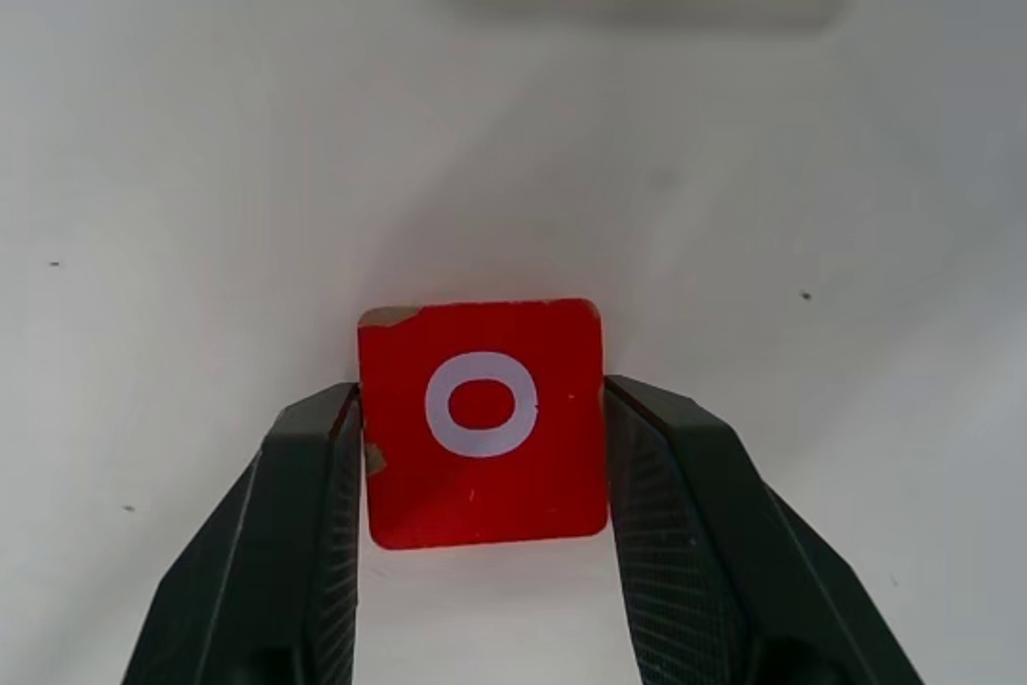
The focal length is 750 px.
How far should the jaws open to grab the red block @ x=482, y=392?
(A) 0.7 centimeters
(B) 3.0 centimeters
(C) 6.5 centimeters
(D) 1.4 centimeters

B

